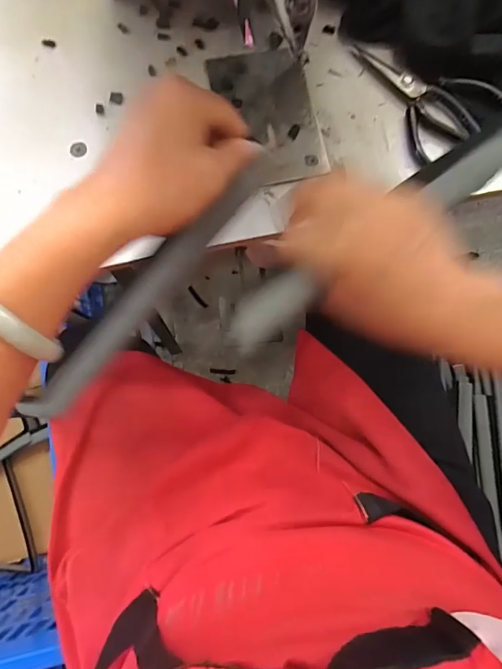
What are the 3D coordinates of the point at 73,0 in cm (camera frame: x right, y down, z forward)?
(-17.7, -33.3, 40.5)

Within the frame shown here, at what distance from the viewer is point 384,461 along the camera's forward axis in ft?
1.275

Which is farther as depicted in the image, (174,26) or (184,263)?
(174,26)

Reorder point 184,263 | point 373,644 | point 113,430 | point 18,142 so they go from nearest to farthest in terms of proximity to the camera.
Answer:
1. point 373,644
2. point 184,263
3. point 18,142
4. point 113,430

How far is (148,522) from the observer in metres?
0.402

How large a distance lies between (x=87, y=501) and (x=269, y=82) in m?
0.459

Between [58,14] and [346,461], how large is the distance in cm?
52.5

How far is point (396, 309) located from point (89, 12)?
1.389ft

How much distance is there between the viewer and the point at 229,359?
1.020 m

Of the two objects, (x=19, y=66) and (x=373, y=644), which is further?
(x=19, y=66)

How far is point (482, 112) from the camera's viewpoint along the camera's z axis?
0.391 metres

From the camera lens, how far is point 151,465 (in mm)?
427

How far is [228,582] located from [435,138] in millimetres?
421

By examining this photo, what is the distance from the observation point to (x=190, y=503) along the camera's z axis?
40.4 cm

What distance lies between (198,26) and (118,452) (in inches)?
17.38

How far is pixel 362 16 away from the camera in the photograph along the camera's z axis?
1.294ft

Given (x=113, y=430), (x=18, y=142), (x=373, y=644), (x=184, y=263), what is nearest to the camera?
(x=373, y=644)

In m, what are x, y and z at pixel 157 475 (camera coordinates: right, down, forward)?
(-0.098, 0.146, 0.422)

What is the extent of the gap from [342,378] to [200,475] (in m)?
0.181

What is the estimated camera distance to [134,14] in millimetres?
404

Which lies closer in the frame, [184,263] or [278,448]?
[184,263]

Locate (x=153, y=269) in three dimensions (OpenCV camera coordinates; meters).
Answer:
(-0.077, -0.051, 0.320)

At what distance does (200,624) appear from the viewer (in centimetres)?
28.6
